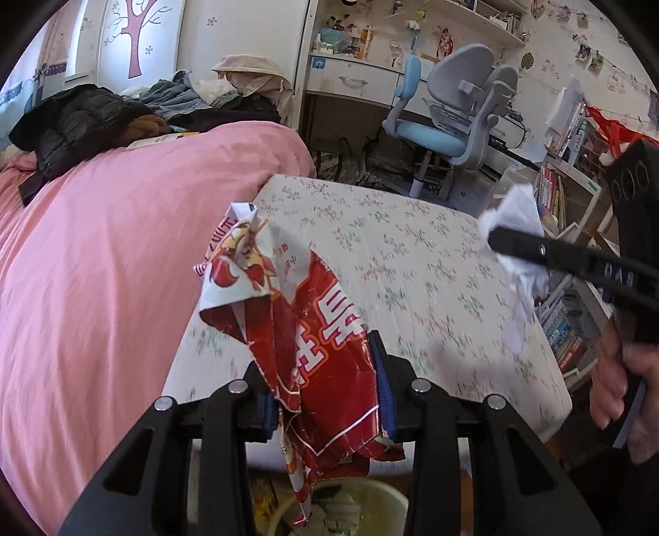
Which is closer to the camera if you compare the point at (510, 244) and the point at (195, 419)?
a) the point at (510, 244)
b) the point at (195, 419)
b
Between the point at (136, 149) and the point at (459, 272), which is further from where the shot was taken?
a) the point at (459, 272)
b) the point at (136, 149)
b
Is the camera more than 10cm away from the point at (139, 233)?
a) No
b) Yes
b
What's the depth of the point at (224, 106) in this frame?
a) 34.0cm
b) 69.3cm
b
Where along the depth axis is the point at (237, 142), counting from the camera?
a) 24.2cm
b) 11.8cm
c) 102.5cm
d) 49.8cm
d
